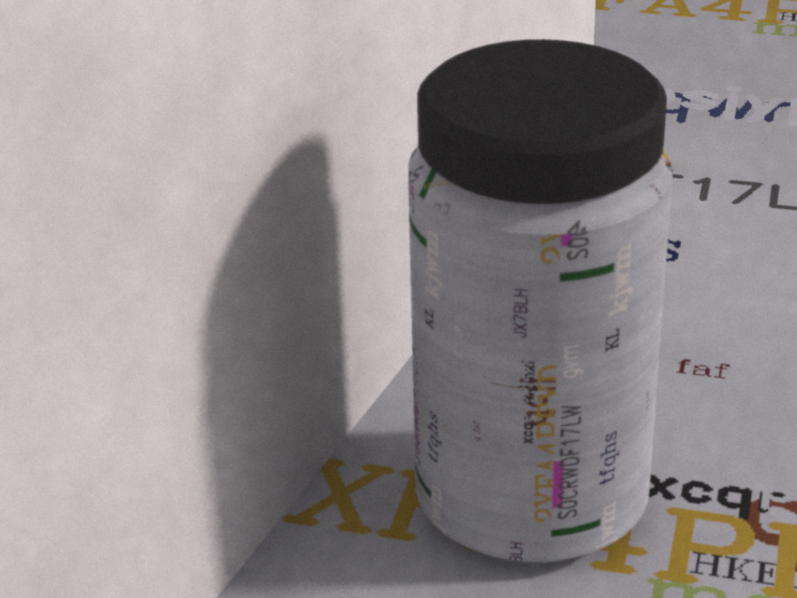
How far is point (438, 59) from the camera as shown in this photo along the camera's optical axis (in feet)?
1.522

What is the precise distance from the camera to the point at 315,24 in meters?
0.392

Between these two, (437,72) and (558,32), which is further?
(558,32)

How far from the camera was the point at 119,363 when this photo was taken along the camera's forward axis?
0.345 metres

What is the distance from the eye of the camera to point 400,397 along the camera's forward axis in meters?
0.477

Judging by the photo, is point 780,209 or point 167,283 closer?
point 167,283

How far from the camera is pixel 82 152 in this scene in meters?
0.316

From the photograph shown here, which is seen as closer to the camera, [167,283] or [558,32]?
[167,283]

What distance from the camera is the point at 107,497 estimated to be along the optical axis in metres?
0.352

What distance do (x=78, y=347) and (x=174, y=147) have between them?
47 mm

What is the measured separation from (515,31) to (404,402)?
0.403ft

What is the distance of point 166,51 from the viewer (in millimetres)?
335

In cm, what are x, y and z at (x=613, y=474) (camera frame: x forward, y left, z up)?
(40.2, -5.2, -4.2)

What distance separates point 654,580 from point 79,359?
160 mm

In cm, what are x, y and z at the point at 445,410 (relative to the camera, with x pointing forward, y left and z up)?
(39.7, -1.1, -2.6)

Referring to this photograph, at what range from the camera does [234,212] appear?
1.232 feet

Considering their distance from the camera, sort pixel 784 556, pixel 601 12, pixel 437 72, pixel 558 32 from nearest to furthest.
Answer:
pixel 437 72, pixel 784 556, pixel 558 32, pixel 601 12

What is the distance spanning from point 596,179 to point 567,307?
31mm

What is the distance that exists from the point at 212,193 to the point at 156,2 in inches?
2.02

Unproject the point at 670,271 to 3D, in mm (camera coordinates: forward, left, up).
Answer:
(530, -86, 9)

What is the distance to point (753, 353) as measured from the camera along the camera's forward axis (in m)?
0.491

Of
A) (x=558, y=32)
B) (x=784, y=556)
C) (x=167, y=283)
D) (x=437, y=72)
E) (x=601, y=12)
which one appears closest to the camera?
(x=167, y=283)

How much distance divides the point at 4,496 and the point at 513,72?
0.486ft
